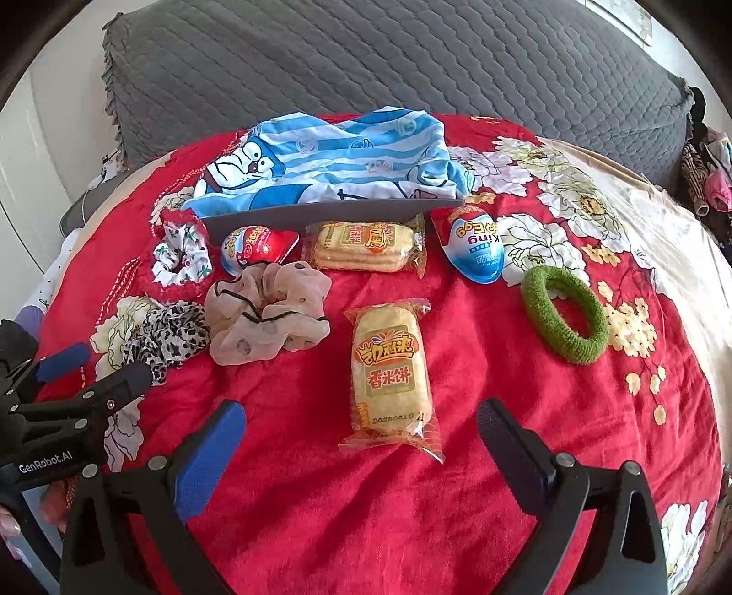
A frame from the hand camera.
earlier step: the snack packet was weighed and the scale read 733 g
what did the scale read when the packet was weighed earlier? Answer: the scale read 733 g.
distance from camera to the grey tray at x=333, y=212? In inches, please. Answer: about 9.2 in
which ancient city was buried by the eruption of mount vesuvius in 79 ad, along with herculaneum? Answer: pompeii
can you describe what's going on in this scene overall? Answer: a bed with a red flowered cover has some wrapped snacks, egg-shaped treats, scrunchies and a fuzzy green ring laid out on it. behind them is a grey box with a blue and white striped cartoon cloth over it, and a grey quilted headboard is at the back. black gripper parts show in the foreground, and another one marked genrobot.ai is at the left.
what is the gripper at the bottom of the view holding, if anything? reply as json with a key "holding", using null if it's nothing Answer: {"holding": null}
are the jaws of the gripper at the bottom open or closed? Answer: wide open
